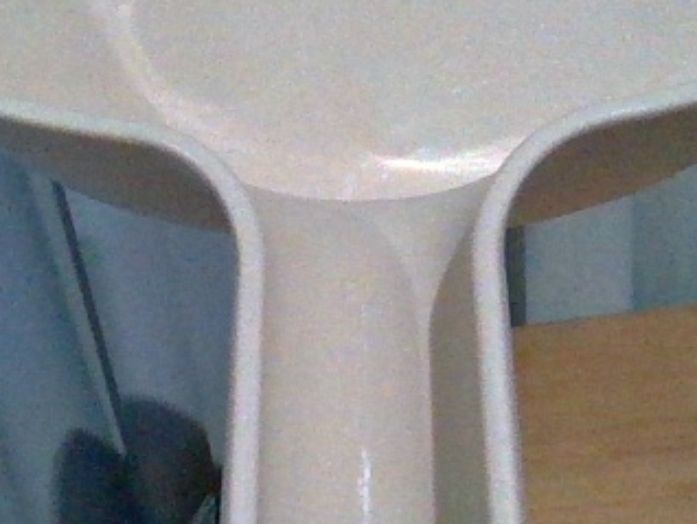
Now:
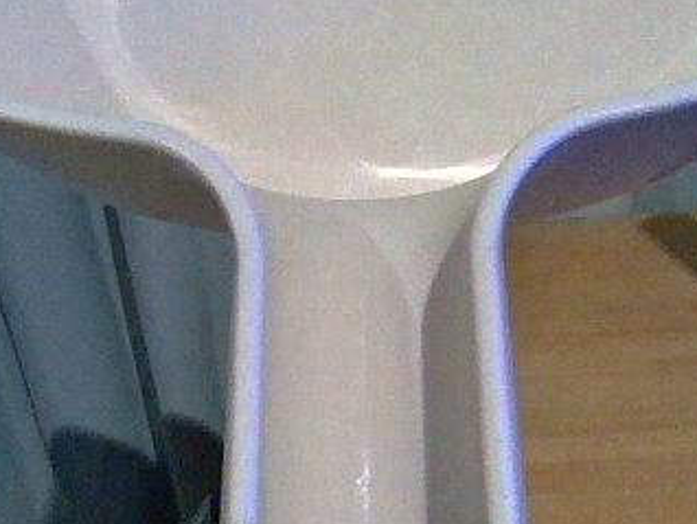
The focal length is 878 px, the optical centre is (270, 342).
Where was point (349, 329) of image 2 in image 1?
moved
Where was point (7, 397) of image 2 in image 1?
[3, 521]
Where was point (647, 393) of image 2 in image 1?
out of view
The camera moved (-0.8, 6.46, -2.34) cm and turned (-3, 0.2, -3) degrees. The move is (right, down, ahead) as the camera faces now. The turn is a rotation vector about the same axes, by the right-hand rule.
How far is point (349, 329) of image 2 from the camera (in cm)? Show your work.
Match in image 1: it moved, so can't triangulate
Depth by eye ≈ 10.8 cm
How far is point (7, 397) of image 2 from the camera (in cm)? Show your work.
Match in image 1: (3, 521)
Lens distortion: small
With the camera's turn undone = (3, 521) rotated by (3, -0.2, 3) degrees = (-6, 460)
Shift in y = 460 - 397 = 63 px
Pixels from centre = 460 - 342 = 118 px
Depth = (focal length · move down - pixels from centre · move ahead) / shift = (878 · 6.46 - 118 · (-2.34)) / 63 = (5671.88 - (-276.12)) / 63 = 5948 / 63 = 94.4 cm
